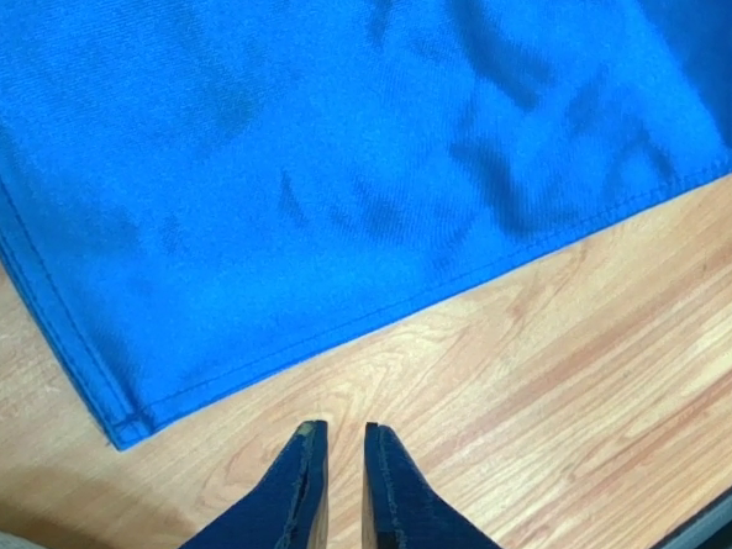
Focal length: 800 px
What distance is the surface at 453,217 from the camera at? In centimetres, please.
The surface at 453,217 sits about 23 cm away.
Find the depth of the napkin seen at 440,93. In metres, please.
It's roughly 0.21 m from the lens.
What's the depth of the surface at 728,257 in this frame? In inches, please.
Close to 11 in.
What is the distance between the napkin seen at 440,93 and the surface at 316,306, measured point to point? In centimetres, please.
It's about 7 cm.
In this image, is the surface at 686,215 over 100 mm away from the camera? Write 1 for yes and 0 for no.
1
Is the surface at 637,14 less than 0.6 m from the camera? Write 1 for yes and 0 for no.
1
